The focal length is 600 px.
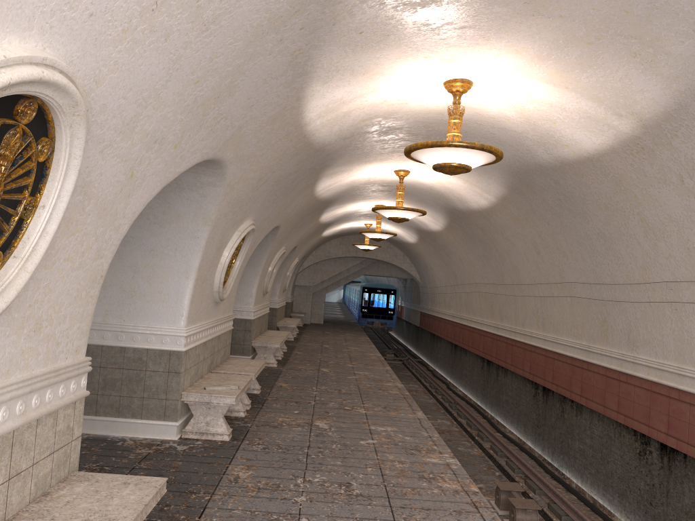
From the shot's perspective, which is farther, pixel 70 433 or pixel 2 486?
pixel 70 433

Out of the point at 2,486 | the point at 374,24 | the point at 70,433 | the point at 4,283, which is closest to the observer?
the point at 4,283

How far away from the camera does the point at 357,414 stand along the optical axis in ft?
28.5

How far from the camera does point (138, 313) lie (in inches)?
263

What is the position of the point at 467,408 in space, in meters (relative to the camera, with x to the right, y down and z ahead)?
(2.79, 3.45, 14.01)

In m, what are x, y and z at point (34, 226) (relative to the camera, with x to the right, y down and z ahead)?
(-1.46, -0.16, 2.81)

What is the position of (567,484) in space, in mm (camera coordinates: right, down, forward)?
(3390, 3453, 9293)

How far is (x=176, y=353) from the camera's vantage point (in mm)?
6664

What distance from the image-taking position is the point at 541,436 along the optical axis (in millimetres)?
11115

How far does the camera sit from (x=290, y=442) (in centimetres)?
687

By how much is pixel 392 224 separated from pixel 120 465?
14.7 metres

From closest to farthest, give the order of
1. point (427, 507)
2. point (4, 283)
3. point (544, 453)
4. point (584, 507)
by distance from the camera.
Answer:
1. point (4, 283)
2. point (427, 507)
3. point (584, 507)
4. point (544, 453)

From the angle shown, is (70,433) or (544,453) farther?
(544,453)

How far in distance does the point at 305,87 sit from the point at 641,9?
2.63 m

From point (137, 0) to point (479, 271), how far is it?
13.3 metres

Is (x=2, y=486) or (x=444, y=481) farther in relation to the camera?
(x=444, y=481)

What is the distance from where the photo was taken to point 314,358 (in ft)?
48.2

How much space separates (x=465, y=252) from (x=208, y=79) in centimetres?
1236

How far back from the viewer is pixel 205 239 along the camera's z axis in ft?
21.4

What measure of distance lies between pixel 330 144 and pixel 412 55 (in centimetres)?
261

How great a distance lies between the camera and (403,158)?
9.92m

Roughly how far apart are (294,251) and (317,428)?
1064 cm

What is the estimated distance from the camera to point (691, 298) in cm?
650
